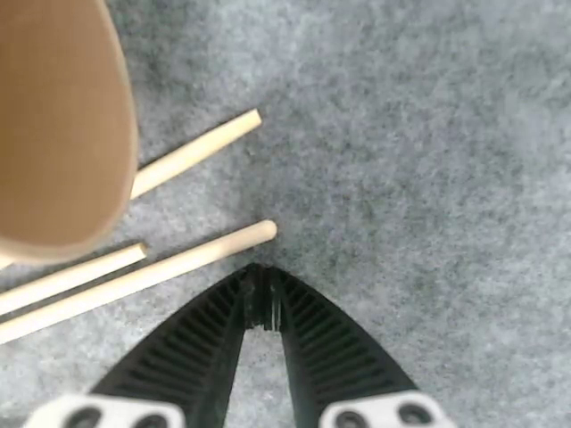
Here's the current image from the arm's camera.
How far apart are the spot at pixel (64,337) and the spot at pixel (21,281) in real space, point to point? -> around 2.1 cm
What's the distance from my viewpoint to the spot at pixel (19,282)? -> around 11.9 cm
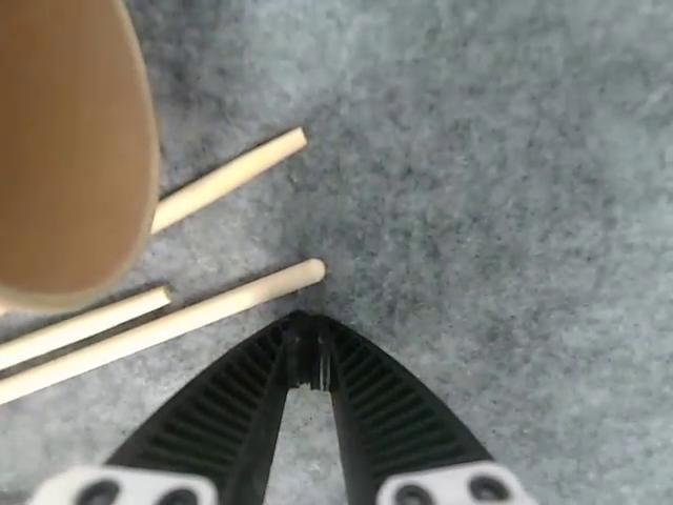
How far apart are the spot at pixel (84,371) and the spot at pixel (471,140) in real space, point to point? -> around 11.5 cm
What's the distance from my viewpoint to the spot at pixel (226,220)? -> around 11.6 cm
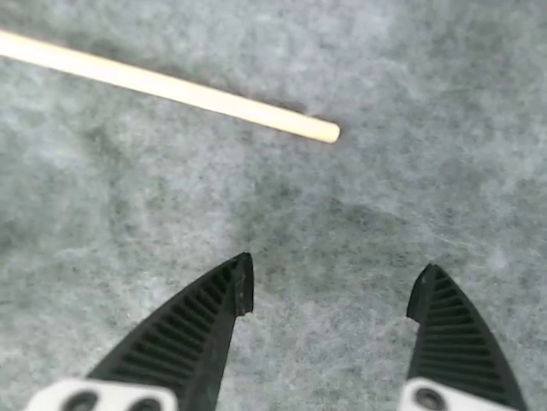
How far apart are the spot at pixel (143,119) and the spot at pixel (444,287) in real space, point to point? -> around 10.1 cm
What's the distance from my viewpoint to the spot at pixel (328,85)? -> around 11.6 cm
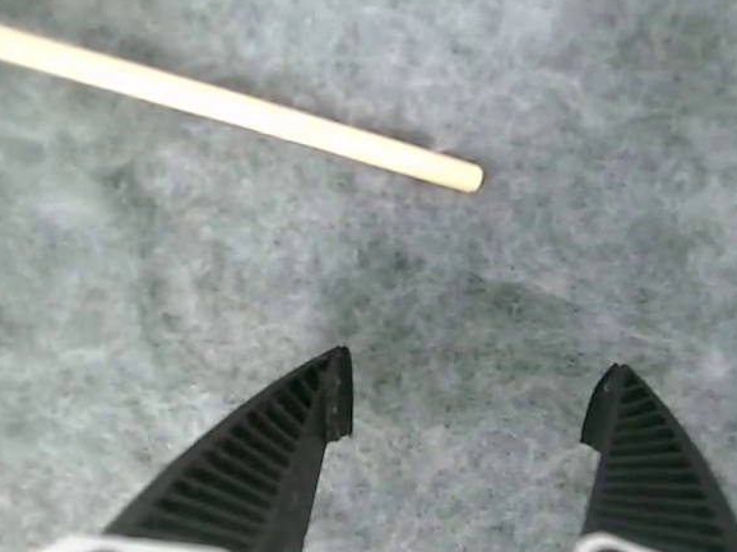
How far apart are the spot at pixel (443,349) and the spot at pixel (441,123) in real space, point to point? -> around 4.8 cm
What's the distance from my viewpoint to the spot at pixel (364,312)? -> around 12.5 cm
